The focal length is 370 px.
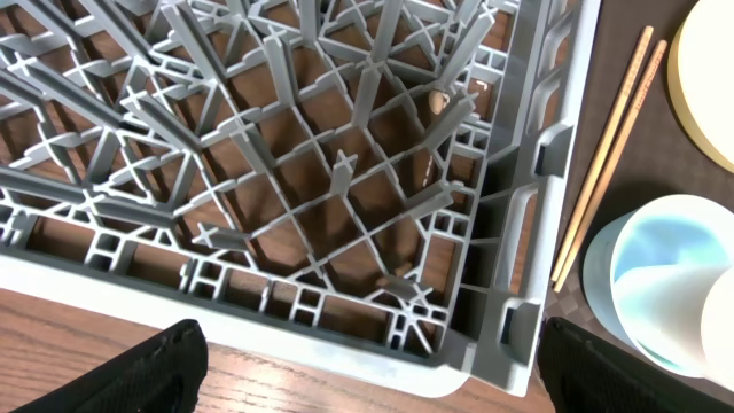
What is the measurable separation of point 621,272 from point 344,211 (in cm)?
21.9

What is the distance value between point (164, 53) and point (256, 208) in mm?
129

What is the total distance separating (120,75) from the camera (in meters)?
0.27

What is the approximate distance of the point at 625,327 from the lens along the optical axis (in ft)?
0.80

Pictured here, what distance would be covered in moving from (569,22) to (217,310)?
0.28 metres

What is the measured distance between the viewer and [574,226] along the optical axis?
290mm

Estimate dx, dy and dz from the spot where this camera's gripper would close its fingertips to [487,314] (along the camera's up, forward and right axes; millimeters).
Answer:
(-28, 118, 69)

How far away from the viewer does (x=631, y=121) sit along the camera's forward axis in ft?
1.00

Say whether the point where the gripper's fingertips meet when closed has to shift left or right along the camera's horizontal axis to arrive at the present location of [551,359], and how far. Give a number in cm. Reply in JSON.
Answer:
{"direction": "right", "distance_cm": 4.5}

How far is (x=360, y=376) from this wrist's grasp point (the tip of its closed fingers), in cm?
15.8

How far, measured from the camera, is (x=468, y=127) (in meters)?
0.28

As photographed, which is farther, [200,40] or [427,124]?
[427,124]

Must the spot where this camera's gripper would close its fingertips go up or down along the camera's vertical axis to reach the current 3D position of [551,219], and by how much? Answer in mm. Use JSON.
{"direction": "up", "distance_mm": 27}

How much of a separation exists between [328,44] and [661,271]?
0.28 meters

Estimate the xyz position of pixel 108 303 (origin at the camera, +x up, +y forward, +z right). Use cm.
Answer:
(-6.0, 22.7, -16.2)

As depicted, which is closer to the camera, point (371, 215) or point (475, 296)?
point (475, 296)

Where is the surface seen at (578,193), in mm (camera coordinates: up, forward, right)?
(11, 295, 166)

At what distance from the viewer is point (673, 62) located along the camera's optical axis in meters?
0.31

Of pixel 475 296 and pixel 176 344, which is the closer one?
pixel 176 344

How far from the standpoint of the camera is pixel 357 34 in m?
0.29

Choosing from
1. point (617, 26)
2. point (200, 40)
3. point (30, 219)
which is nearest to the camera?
point (200, 40)

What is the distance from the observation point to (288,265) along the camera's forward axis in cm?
26.5

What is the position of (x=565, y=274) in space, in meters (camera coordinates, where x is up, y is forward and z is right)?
(-0.052, 0.285, 0.151)

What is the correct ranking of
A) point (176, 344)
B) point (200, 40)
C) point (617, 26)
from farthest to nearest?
1. point (617, 26)
2. point (200, 40)
3. point (176, 344)

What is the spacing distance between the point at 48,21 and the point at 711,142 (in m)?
0.50

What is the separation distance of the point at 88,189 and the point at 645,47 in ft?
1.43

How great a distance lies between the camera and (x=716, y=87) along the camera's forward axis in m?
0.31
